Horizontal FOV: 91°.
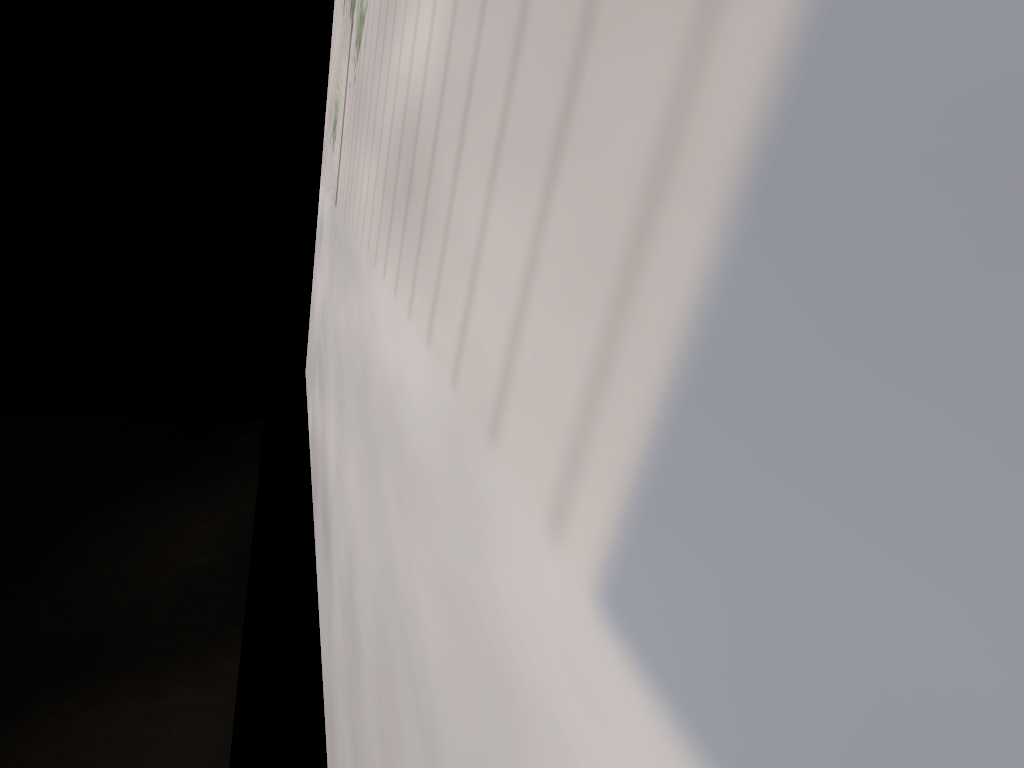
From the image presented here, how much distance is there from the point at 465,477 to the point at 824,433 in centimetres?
41.2

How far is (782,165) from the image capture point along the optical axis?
220mm

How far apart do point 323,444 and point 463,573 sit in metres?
1.838

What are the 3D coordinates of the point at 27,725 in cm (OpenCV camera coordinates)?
(-130.7, 92.1, 136.5)

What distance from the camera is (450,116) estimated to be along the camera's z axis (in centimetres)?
68.9

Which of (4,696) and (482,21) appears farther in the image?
(4,696)

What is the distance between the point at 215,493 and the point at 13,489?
75.1 centimetres

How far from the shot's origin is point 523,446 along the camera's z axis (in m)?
0.434

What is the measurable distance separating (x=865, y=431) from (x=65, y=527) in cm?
268.9

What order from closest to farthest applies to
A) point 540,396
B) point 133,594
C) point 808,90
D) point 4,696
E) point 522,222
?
point 808,90, point 540,396, point 522,222, point 4,696, point 133,594

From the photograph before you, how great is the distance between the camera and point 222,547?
2.085m

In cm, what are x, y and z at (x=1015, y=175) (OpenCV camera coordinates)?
(14.8, -6.1, 14.9)

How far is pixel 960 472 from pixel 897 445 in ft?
0.062

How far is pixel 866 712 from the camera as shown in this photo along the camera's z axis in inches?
7.00

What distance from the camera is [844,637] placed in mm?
186

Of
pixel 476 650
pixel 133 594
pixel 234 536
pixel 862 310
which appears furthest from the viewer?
pixel 234 536

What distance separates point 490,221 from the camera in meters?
0.532

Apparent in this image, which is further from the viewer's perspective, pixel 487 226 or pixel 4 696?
pixel 4 696

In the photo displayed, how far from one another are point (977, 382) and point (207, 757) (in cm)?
187.6

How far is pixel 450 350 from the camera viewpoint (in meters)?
0.634

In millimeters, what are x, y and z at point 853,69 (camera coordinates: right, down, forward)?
(131, -120, 194)

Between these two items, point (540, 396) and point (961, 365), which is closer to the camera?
point (961, 365)

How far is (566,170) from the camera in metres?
0.391
